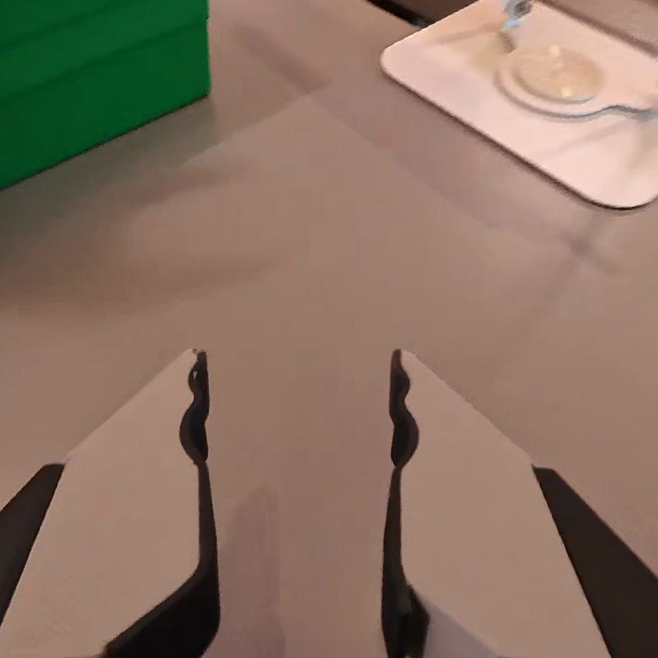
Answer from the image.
Pixel [511, 592] is how far from the camera? Measure in millimetres. Just the number.
Answer: 67
How far away does pixel [13, 291] sit from the point where this was shot? Measure in millimetres. Just the number.
Answer: 289
Check whether the distance from the camera to pixel [424, 181] exceeds 260 mm.
Answer: yes
Work out how far pixel [596, 206] is from the camera's viewpoint. Measure in millimetres. Just the number.
Answer: 353
How far away from the viewer does pixel [231, 471] sit? Measure in millimetres. Just the number.
Answer: 232
Distance of pixel [377, 252] from the lens? Measure in millimetres. Just the number.
Answer: 320
